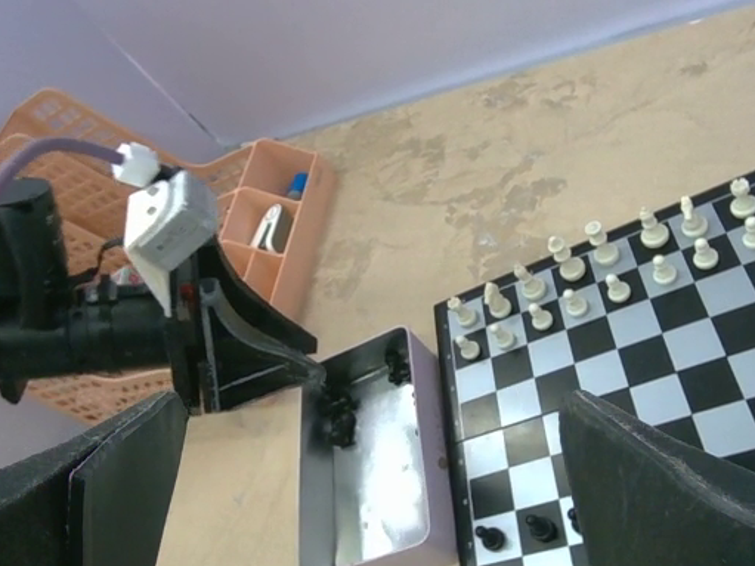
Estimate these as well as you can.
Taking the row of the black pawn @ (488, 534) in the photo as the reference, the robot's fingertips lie above it.
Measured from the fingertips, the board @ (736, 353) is 34.4cm away.
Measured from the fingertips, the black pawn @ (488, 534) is 30.8cm away.
